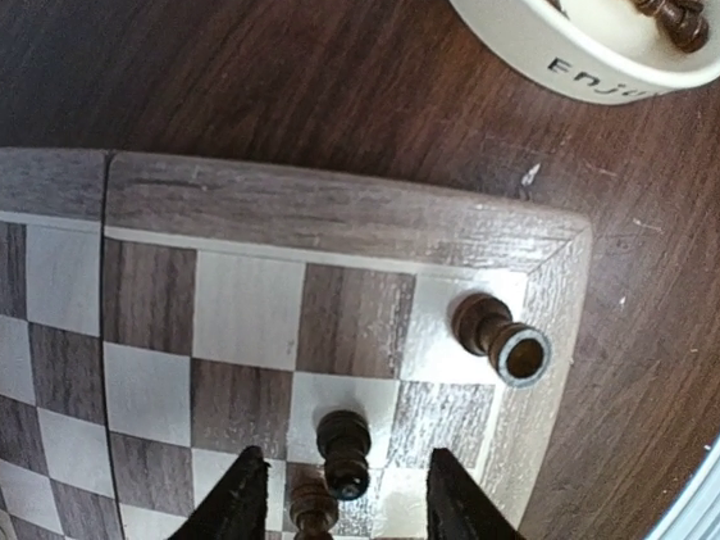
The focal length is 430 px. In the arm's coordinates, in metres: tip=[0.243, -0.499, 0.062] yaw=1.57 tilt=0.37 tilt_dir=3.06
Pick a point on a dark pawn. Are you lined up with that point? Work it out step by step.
Dark pawn: at (345, 443)
Spot straight below the gripper: (348, 464)
Error right in the picture ≈ -0.001 m
Error up in the picture ≈ -0.001 m
Picture right, in the arm's axes = (cos(yaw), sin(yaw)) = (cos(1.57), sin(1.57)) = (0.001, 1.000)
Picture up, in the arm's axes = (-sin(yaw), cos(yaw)) = (-1.000, 0.001)
Move = error right × picture right + error up × picture up = -0.001 × (0.001, 1.000) + (-0.001) × (-1.000, 0.001) = (0.001, -0.001) m
Target = tip + move = (0.243, -0.499) + (0.001, -0.001) = (0.244, -0.500) m
Distance to move = √(0.001² + (-0.001)²) = 0.001 m
Lined up (within 0.02 m)? 0.001 < 0.02, so yes
